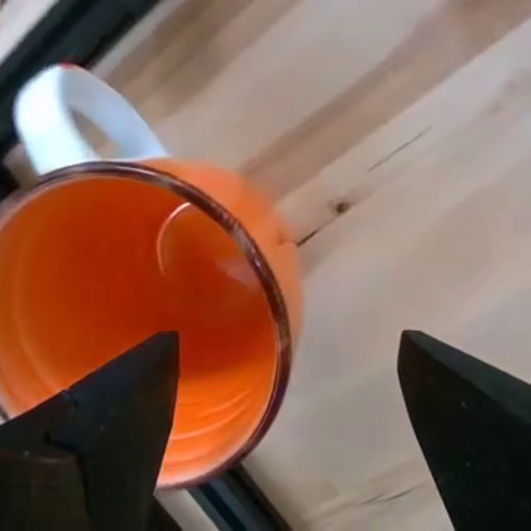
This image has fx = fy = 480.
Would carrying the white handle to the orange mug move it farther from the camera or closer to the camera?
Farther.

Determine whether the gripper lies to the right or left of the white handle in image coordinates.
Right.

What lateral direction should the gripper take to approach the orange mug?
Left.

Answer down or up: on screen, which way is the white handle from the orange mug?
Up.

